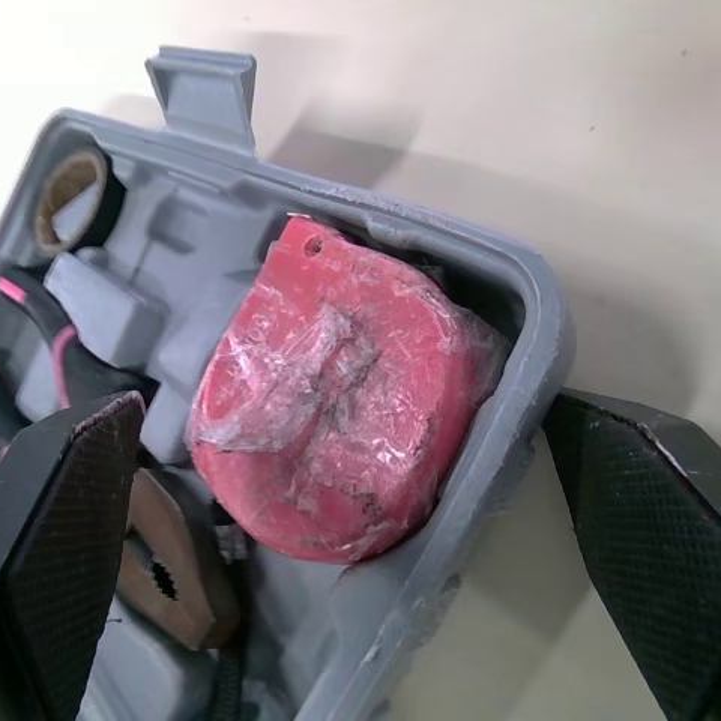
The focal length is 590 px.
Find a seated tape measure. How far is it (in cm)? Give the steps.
Position in the image: (332, 391)
Edges: (263, 544), (409, 265)
Size in the image = √((409 − 263)² + (544 − 265)²) = 315 px
Actual size ≈ 5.3 cm
Depth = focal length × actual size / size in the image = 590 × 5.3 / 315 = 9.9 cm
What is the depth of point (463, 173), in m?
0.116
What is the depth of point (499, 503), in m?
0.087
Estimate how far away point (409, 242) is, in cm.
9.8
